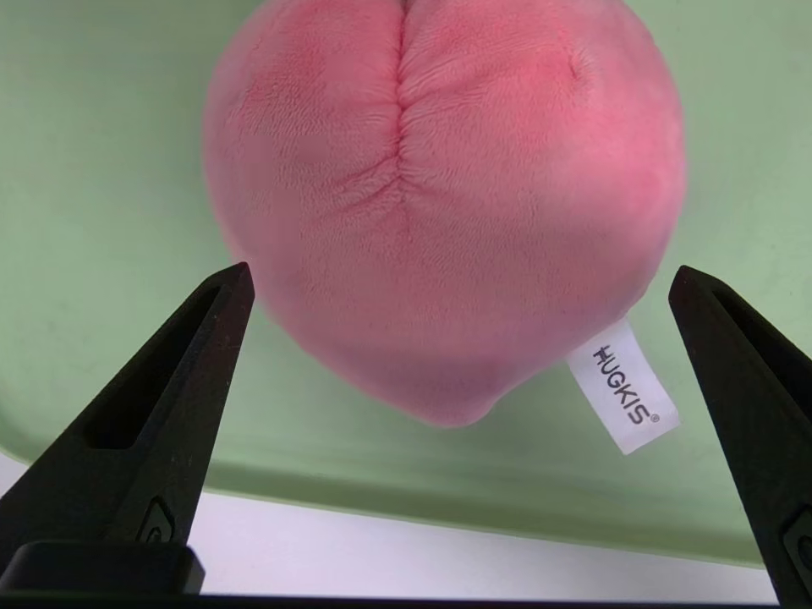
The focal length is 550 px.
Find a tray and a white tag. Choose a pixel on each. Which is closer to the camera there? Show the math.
Tray: at (56, 85), depth ≈ 20.3 cm
White tag: at (608, 364), depth ≈ 15.6 cm
Comparison: 15.6 < 20.3
Closer to the camera: white tag
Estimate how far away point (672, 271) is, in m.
0.19
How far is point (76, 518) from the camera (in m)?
0.06
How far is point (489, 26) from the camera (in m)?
0.11
